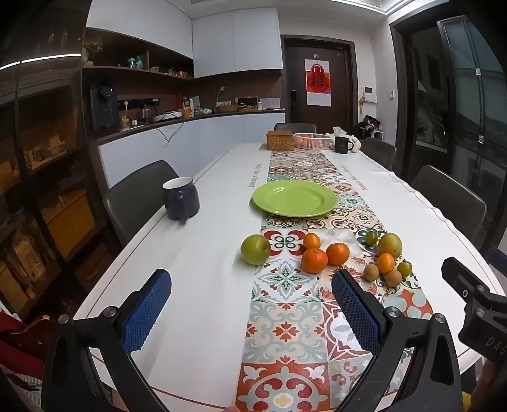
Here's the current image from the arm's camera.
If a claw at its widest opening fit the dark blue mug at 182,205 with no room to spare, could it pick up the orange at 314,259?
yes

Which is more likely to get stuck when fed through a small hole, the dark blue mug at 182,205 or the orange at 314,259?
the dark blue mug

